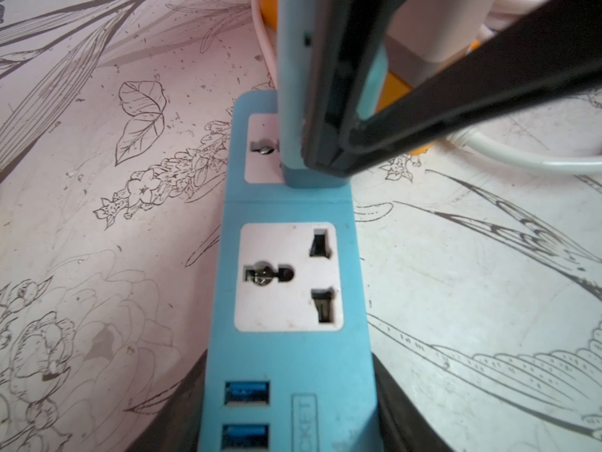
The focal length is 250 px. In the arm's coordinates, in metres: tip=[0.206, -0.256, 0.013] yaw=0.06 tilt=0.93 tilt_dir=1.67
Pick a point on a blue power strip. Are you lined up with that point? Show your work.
Blue power strip: at (289, 385)
Where the gripper would land if lowered straight down: (292, 364)
Offset right in the image ≈ 0.001 m
Offset up in the image ≈ -0.004 m
Image right, in the arm's axes = (cos(yaw), sin(yaw)) = (cos(0.06), sin(0.06)) = (0.998, 0.060)
Image up, in the arm's axes = (-sin(yaw), cos(yaw)) = (-0.060, 0.998)
Move = offset right × image right + offset up × image up = 0.001 × (0.998, 0.060) + (-0.004) × (-0.060, 0.998) = (0.001, -0.004) m
New position = tip + move = (0.206, -0.256) + (0.001, -0.004) = (0.207, -0.260) m
Distance to move = √(0.001² + (-0.004)²) = 0.004 m
Lined up (within 0.02 m)? 0.004 < 0.02, so yes
